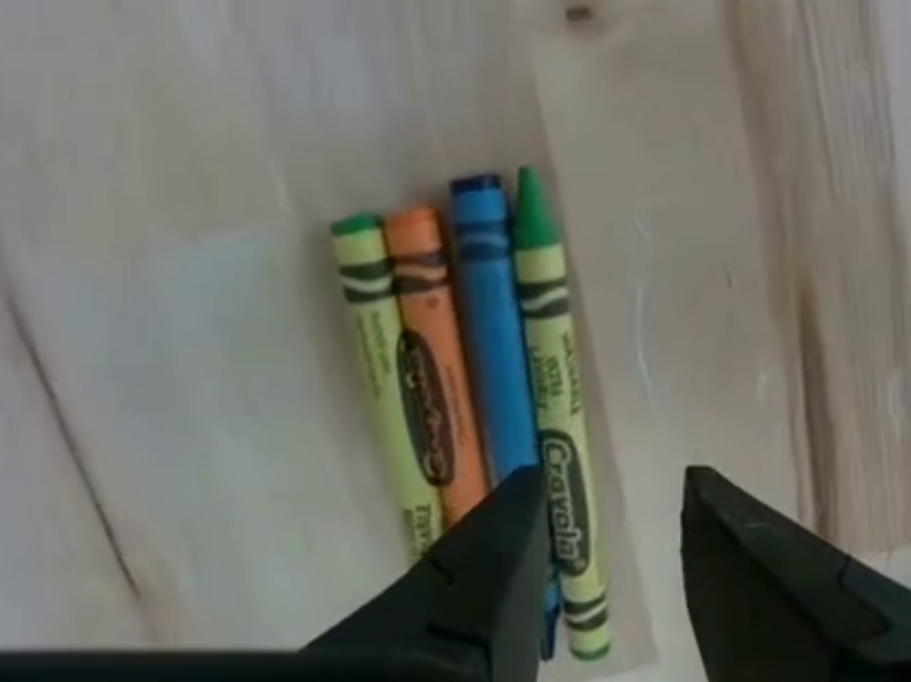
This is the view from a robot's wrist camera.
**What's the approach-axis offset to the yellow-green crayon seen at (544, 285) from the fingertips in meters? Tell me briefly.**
0.019 meters from the fingertips.

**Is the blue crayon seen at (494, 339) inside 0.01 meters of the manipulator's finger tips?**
No

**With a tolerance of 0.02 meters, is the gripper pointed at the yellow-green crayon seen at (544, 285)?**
No

